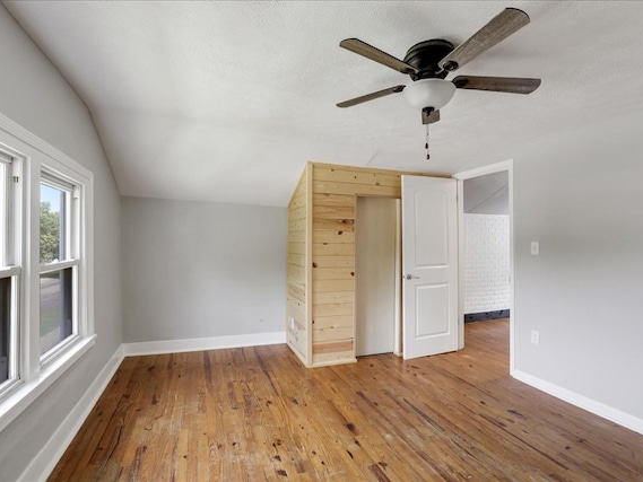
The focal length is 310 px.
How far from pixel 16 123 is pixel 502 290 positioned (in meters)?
6.02

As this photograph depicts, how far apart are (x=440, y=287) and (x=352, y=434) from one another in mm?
2006

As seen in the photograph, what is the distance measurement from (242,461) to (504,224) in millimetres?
5253

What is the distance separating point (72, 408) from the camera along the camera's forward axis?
81.0 inches

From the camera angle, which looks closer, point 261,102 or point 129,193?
point 261,102

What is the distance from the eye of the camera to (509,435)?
2050mm

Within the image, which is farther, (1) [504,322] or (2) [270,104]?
(1) [504,322]

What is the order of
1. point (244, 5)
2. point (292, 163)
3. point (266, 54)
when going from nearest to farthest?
point (244, 5)
point (266, 54)
point (292, 163)

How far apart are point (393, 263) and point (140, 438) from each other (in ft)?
9.10

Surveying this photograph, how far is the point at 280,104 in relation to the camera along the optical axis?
7.23ft

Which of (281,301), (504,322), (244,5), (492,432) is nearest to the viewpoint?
(244,5)

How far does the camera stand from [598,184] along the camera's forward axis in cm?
235

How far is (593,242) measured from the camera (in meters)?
2.36

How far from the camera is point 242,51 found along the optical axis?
1633 millimetres

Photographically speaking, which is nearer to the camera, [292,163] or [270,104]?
[270,104]

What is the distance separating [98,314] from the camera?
264 centimetres

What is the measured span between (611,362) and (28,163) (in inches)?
153

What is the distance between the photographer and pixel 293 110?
2282mm

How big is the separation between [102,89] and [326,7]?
163 cm

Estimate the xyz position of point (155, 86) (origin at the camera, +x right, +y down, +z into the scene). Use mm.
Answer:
(-1066, -995, 1992)

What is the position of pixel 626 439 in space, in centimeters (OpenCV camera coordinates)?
(200, 130, 202)

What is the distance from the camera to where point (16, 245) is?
155cm

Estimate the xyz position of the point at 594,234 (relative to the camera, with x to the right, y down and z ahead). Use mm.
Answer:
(2097, -53, 2356)
